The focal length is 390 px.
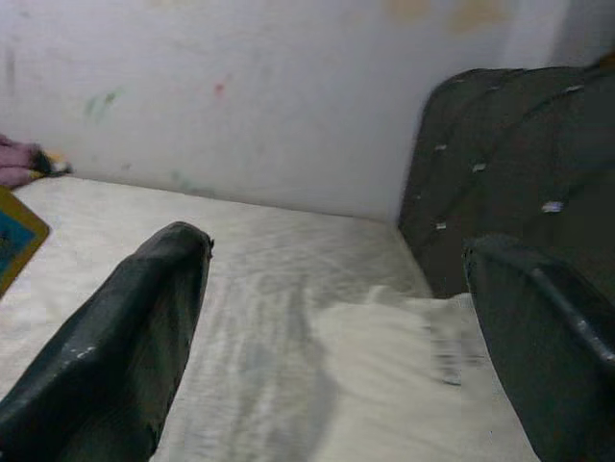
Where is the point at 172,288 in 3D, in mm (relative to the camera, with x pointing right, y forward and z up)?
(-26, 74, -12)

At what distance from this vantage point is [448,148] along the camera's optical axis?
1041mm

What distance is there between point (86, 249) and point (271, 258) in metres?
0.469

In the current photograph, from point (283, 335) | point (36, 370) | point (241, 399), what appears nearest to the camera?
point (36, 370)

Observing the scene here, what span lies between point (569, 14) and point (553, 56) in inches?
3.89

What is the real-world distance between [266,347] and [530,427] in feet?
2.323

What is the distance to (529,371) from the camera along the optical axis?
2.99 inches

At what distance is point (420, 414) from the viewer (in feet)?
1.458

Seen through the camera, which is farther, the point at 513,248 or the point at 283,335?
the point at 283,335

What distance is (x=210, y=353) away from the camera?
711 mm

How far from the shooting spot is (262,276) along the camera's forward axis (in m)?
0.991

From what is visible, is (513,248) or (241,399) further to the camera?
(241,399)

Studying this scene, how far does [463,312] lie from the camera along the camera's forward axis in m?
0.651

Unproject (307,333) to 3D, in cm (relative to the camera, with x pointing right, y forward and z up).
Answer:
(-0.4, 80.6, -21.9)

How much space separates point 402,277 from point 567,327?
1.056 m

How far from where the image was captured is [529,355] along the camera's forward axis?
76 mm

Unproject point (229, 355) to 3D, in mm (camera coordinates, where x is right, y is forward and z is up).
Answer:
(-145, 713, -234)

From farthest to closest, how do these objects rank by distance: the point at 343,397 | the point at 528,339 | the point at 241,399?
1. the point at 241,399
2. the point at 343,397
3. the point at 528,339

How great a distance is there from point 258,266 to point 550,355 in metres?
0.986

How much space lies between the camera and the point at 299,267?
1064mm

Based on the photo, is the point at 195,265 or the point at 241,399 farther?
the point at 241,399

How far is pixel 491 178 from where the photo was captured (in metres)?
0.790

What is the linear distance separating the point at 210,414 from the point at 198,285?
1.905 ft
